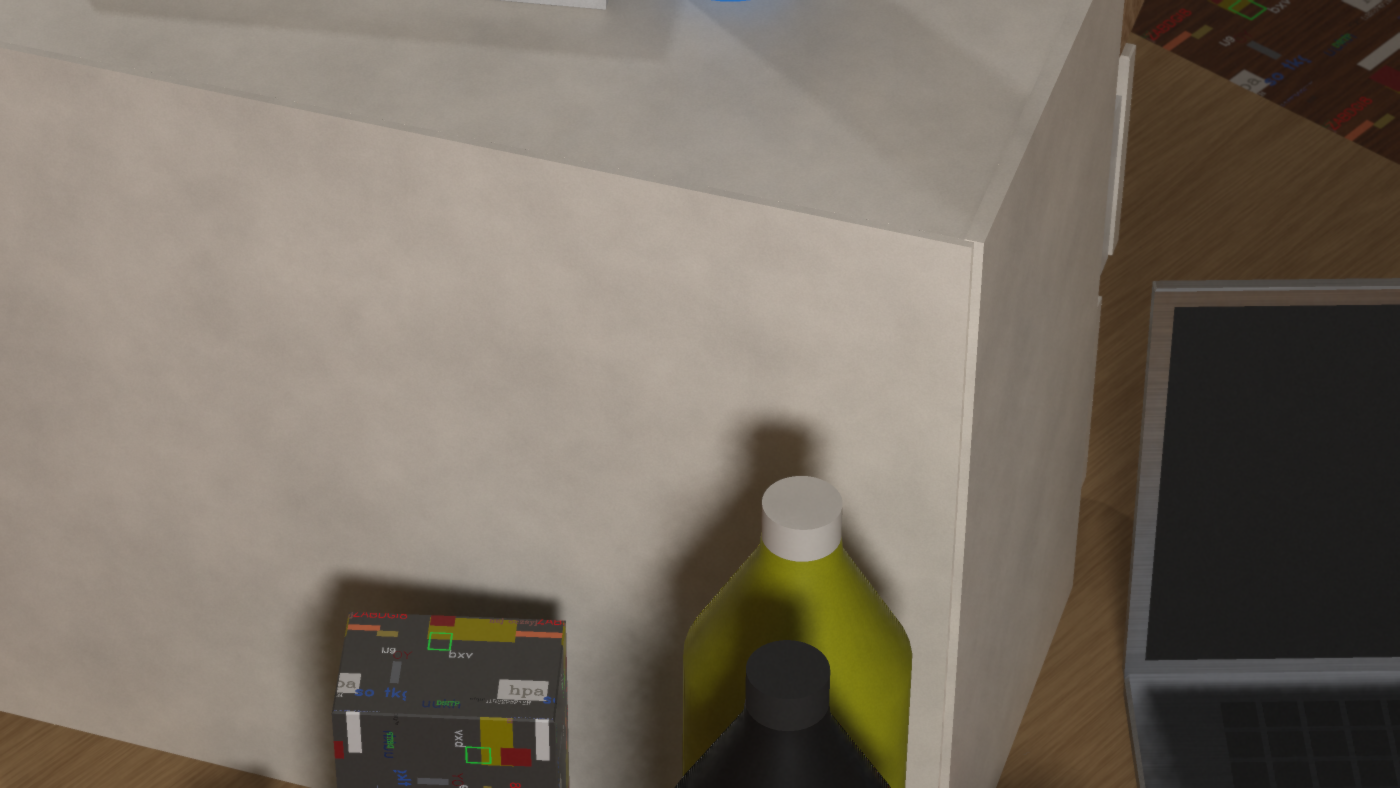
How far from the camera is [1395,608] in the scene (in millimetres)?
1869

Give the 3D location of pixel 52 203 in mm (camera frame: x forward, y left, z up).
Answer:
(1669, 262, 77)

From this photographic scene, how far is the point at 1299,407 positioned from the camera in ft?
5.917

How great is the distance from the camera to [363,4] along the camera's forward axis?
164.8 cm

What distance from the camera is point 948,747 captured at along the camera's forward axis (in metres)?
1.706

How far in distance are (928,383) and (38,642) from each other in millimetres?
480

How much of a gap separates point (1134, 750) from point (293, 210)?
48.2cm

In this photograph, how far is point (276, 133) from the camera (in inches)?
63.23

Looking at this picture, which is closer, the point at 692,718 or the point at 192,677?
the point at 692,718

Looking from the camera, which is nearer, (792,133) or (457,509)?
(792,133)

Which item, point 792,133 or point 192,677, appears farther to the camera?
point 192,677

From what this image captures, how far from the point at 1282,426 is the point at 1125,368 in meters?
0.267

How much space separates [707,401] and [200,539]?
0.877 ft

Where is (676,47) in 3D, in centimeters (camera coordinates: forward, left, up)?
(162.7, 0.9, 13.7)

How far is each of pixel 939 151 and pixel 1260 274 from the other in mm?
589

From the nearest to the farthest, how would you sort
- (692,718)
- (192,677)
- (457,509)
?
(692,718) → (457,509) → (192,677)

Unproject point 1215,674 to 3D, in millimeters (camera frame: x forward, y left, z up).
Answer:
(1888, -236, -129)

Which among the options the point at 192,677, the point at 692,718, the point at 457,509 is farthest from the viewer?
the point at 192,677

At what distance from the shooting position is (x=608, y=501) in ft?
5.493

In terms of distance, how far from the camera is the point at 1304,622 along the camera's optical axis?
1872mm

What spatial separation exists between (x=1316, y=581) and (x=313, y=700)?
0.454m

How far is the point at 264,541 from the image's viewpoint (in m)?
1.755

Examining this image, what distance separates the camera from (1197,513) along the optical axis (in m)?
1.835
